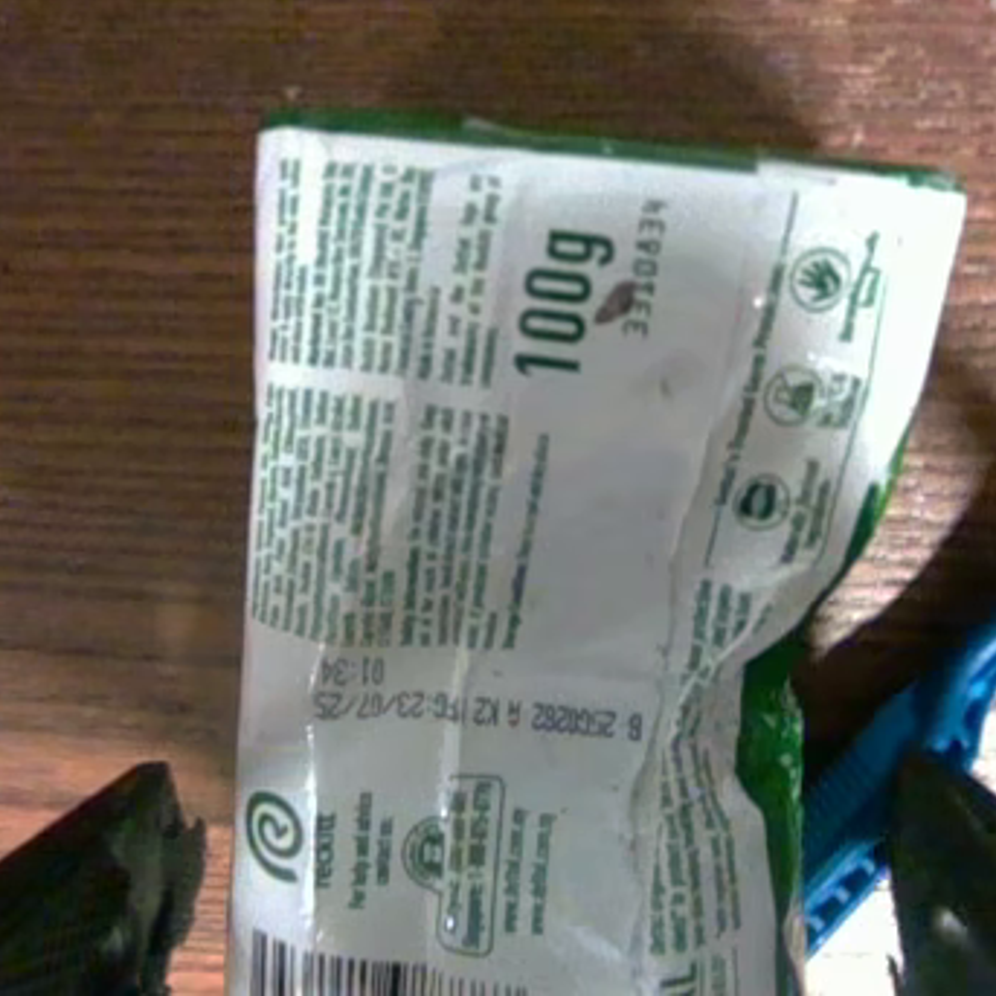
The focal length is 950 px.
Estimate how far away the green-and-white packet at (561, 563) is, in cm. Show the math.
True size ≈ 5.0 cm
Endpoints: (248, 552), (845, 573)
Apparent size = √((845 - 248)² + (573 - 552)²) = 597 px
Depth = focal length · true size / apparent size = 950 · 5.0 / 597 = 8.0 cm
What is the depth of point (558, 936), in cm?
7.8
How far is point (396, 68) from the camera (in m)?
0.10
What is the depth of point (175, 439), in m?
0.10
